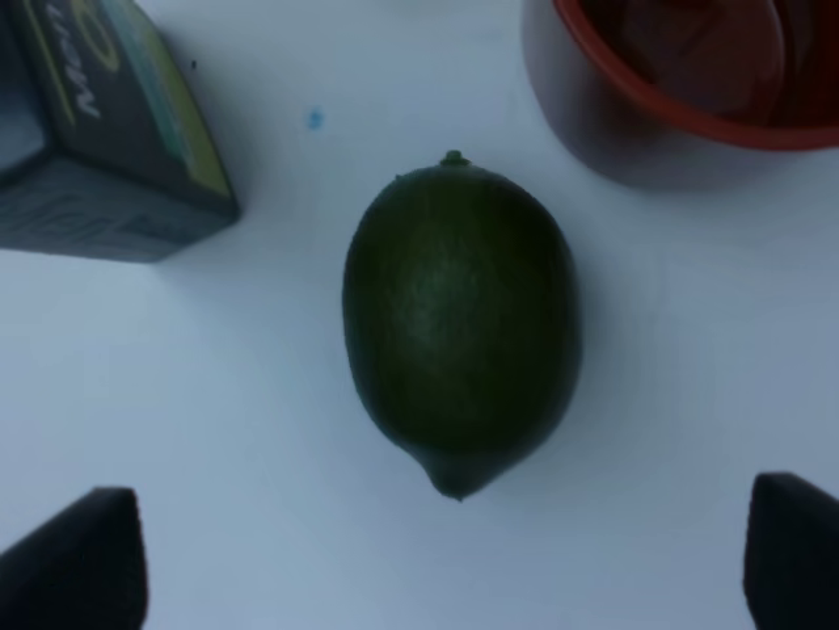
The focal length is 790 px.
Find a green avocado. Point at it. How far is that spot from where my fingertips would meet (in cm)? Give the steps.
Where the fingertips would meet: at (450, 524), depth ≈ 12.0 cm
Green avocado: at (459, 323), depth ≈ 17.5 cm
Ahead = object depth - fingertip depth = 17.5 - 12.0 = 5.5 cm
Right of the fingertips ≈ 0.4 cm
Down from the fingertips ≈ -3.0 cm
Distance = √(ahead² + right² + down²) = √(5.5² + 0.4² + (-3.0)²) = 6.3 cm
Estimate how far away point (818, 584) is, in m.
0.100
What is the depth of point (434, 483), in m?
0.197
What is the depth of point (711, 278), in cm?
22.6
